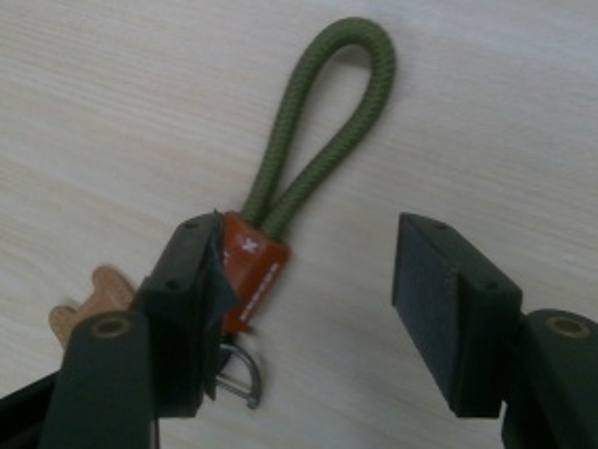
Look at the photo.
- teleop here, will the green braided keychain strap @ 351,32 fit between the pads at 5 centimetres open? Yes or no?
- yes
- Tell me how far into the scene the green braided keychain strap @ 351,32 sits, measured from the camera.
- approximately 12.1 centimetres
- Report the longest visible dimension of the green braided keychain strap @ 351,32.
- approximately 6.7 centimetres
